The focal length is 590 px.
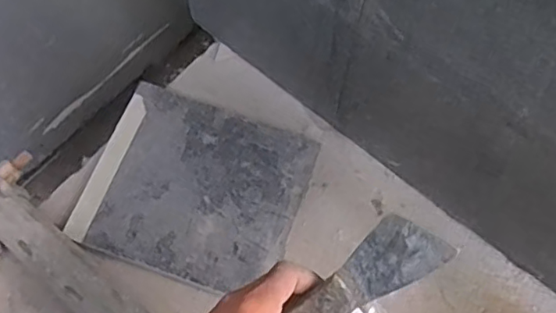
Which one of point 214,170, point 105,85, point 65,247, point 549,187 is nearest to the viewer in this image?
point 549,187

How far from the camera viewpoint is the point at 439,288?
659 mm

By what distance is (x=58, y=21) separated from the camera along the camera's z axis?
914 millimetres

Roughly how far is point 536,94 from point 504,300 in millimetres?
302

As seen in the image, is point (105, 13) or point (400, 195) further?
point (105, 13)

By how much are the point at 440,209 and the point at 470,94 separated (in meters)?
0.232

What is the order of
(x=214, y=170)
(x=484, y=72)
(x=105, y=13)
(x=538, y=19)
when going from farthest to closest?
(x=105, y=13)
(x=214, y=170)
(x=484, y=72)
(x=538, y=19)

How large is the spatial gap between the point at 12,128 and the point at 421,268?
31.80 inches

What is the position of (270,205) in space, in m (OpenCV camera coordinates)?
(-0.008, 0.056, 0.674)

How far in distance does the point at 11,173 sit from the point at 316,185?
33.9 centimetres

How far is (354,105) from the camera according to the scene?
648 millimetres

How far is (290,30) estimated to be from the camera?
634 millimetres

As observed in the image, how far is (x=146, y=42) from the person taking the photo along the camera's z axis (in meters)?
1.123

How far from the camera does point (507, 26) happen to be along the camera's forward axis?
41.5 centimetres

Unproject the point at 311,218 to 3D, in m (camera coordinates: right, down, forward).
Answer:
(0.039, 0.072, 0.688)

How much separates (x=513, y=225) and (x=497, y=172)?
8.1 cm

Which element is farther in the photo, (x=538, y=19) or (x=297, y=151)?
(x=297, y=151)

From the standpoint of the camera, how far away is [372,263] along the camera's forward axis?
1.276 ft

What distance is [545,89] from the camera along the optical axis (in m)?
0.432

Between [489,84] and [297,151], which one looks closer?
[489,84]

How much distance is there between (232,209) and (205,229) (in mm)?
38

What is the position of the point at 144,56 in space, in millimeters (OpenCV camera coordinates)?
(-260, -194, 1145)

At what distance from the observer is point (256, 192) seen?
26.77 inches
